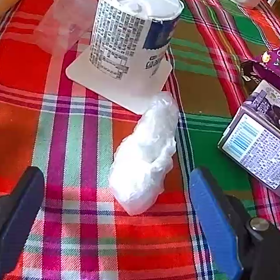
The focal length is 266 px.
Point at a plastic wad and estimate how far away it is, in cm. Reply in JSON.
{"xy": [148, 154], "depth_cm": 11.9}
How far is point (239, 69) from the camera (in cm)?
23.4
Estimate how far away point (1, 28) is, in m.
0.184
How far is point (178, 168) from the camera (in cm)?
14.9
